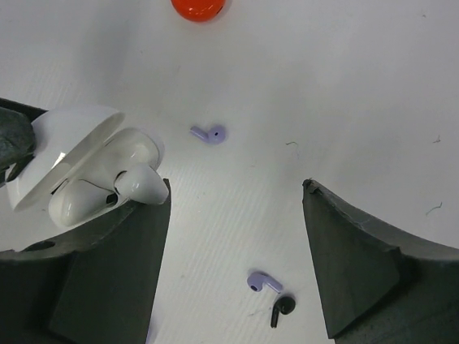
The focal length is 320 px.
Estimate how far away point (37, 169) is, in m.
0.09
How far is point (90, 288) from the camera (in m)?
0.07
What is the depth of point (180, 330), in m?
0.30
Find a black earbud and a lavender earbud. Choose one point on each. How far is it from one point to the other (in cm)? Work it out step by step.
Black earbud: at (284, 305), depth ~ 28.0 cm
Lavender earbud: at (216, 135), depth ~ 28.0 cm
Gap in the image plane ~ 16.3 cm
Depth gap = 28.0 - 28.0 = 0.0 cm
Distance = sqrt(gap in the image plane**2 + depth gap**2) = sqrt(16.3**2 + 0.0**2) = 16.3 cm
